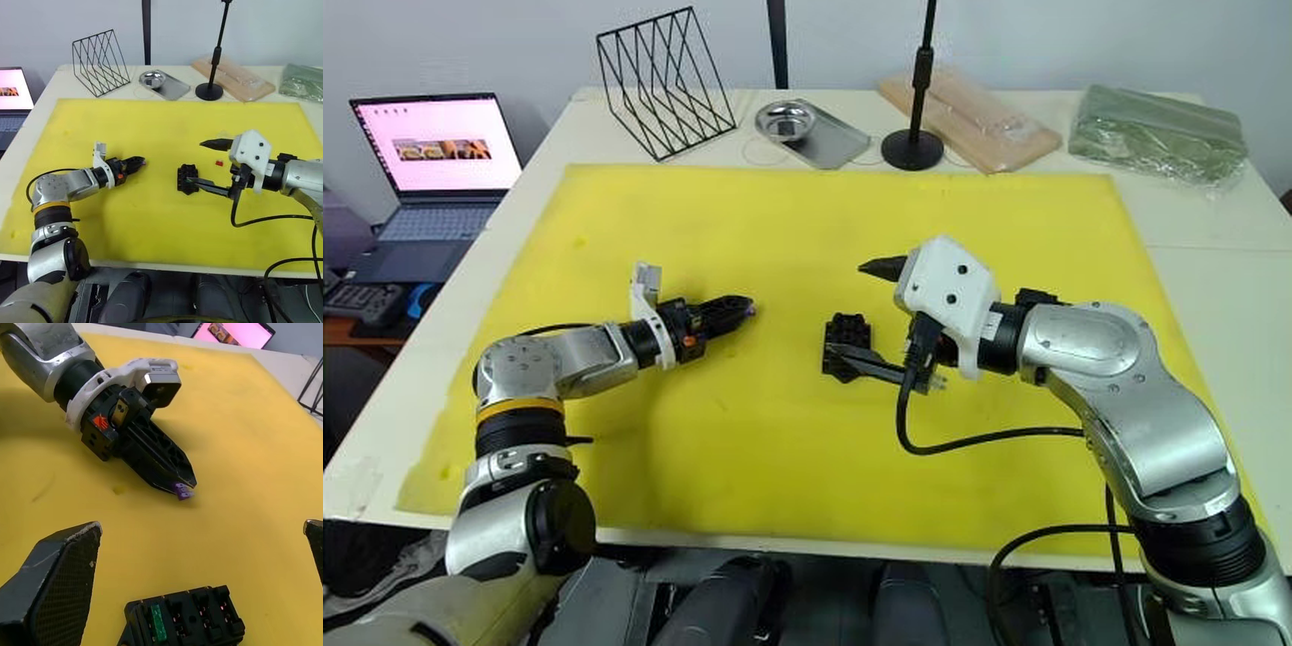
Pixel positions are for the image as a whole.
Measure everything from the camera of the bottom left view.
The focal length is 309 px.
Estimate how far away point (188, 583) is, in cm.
22.4
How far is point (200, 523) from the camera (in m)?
0.26
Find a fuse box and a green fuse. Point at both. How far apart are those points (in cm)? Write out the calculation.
Fuse box: pixel (185, 636), depth ~ 16.9 cm
Green fuse: pixel (159, 622), depth ~ 16.8 cm
Difference in the image plane ~ 1.6 cm
Depth difference = 16.9 - 16.8 = 0.1 cm
Distance = sqrt(difference in the image plane**2 + depth difference**2) = sqrt(1.6**2 + 0.1**2) = 1.6 cm
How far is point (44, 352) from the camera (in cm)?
24.3
